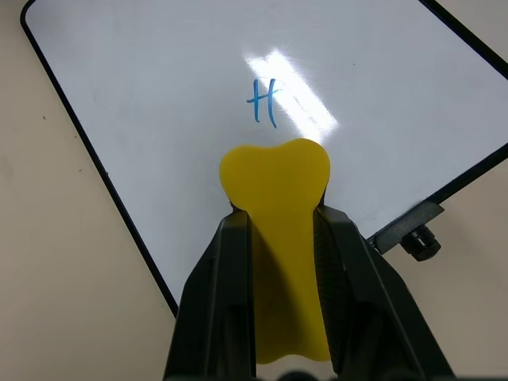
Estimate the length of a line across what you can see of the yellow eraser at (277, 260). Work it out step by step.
True span: about 6.3 cm
Edge pixels: (273, 146), (282, 356)
Span in the image = sqrt((282 - 273)^2 + (356 - 146)^2) = 210 px
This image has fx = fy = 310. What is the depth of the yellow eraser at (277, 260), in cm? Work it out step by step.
Distance = focal length * true span / span in the image = 310 * 6.3 / 210 = 9.3 cm
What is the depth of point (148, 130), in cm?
18.0
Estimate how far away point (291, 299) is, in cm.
9.3
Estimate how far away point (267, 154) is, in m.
0.10
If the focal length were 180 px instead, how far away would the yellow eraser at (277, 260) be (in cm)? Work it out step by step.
Distance = focal length * true span / span in the image = 180 * 6.3 / 210 = 5.4 cm
